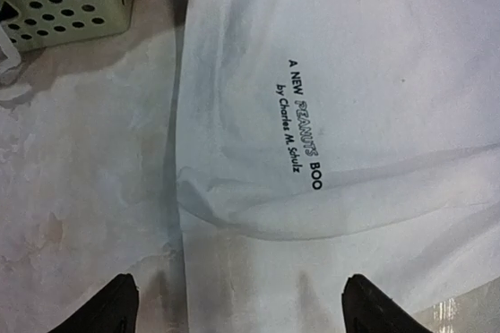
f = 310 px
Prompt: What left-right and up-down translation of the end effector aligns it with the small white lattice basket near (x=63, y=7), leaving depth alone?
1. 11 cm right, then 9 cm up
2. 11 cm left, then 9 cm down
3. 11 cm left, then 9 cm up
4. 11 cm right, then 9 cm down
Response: 3.

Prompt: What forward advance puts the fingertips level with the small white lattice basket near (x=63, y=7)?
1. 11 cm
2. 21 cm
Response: 1.

